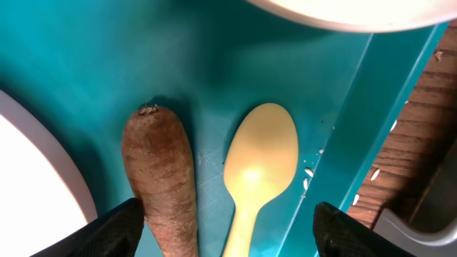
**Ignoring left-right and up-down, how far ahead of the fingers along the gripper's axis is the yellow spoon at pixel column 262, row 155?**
1.8 cm

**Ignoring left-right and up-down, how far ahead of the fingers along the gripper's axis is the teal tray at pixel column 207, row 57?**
2.7 cm

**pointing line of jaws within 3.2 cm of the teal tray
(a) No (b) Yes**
(a)

